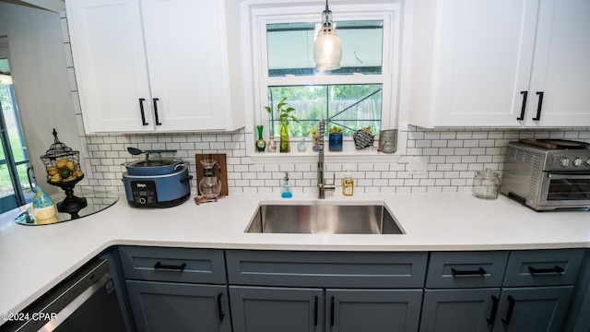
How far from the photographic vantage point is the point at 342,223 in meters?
1.77

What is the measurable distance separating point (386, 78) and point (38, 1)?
2.09 meters

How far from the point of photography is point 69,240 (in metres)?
1.28

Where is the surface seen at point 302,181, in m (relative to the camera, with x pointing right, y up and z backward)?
(0.05, -0.11, -1.87)

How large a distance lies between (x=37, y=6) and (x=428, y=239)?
2.46 metres

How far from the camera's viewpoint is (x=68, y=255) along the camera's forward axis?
1.15 m

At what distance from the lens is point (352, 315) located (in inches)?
52.5

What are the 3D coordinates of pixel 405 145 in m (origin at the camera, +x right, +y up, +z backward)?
(0.73, 0.14, -1.78)

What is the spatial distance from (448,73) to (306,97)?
2.78ft

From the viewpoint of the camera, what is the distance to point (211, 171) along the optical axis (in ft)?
5.76

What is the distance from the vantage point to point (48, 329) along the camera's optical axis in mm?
946

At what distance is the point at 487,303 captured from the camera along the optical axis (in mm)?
1295

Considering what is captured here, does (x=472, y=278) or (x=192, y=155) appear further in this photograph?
(x=192, y=155)

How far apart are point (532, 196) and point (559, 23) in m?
0.89

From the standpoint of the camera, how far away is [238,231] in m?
1.35

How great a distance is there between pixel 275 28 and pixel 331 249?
56.6 inches

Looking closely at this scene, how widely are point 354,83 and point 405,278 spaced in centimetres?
120

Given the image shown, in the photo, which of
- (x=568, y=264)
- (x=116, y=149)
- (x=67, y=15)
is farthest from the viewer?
(x=116, y=149)

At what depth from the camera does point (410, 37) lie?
1.63m

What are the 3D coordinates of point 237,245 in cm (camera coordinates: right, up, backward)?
(-27, -37, -125)

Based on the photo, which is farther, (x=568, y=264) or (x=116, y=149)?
(x=116, y=149)

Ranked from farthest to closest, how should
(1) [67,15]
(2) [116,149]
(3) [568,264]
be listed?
(2) [116,149] → (1) [67,15] → (3) [568,264]

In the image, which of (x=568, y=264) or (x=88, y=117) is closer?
(x=568, y=264)
